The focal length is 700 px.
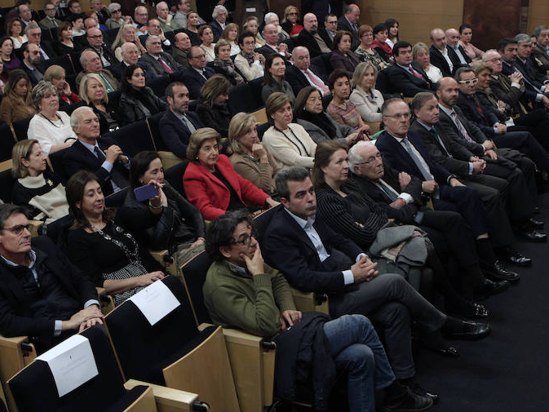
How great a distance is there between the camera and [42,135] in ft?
16.3

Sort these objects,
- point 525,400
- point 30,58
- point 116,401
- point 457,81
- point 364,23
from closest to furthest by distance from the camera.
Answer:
point 116,401
point 525,400
point 457,81
point 30,58
point 364,23

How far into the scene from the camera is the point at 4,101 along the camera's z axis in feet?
18.5

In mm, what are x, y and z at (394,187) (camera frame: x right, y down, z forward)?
(747, -117, 4371)

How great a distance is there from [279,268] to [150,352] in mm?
772

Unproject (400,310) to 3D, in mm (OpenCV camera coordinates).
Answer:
(590, 490, 3307)

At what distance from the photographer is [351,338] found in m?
3.02

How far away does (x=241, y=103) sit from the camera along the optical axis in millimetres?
6130

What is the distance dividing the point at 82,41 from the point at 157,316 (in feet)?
21.9

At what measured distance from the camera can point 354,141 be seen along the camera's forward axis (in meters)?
5.26

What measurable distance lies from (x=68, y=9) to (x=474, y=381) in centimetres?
1055

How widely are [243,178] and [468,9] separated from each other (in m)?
7.09

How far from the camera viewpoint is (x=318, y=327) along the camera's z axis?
3.00 m

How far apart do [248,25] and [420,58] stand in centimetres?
227

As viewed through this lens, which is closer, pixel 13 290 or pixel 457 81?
pixel 13 290

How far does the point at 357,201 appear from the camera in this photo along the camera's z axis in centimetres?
391

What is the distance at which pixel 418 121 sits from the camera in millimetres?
4885

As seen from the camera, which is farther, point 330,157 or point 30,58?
point 30,58

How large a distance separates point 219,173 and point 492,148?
229cm

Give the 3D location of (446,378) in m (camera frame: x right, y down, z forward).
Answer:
(0.85, 0.85, 3.51)

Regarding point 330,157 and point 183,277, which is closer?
point 183,277

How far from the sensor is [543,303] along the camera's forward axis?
4.23 metres

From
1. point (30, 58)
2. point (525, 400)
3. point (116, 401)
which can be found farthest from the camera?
point (30, 58)
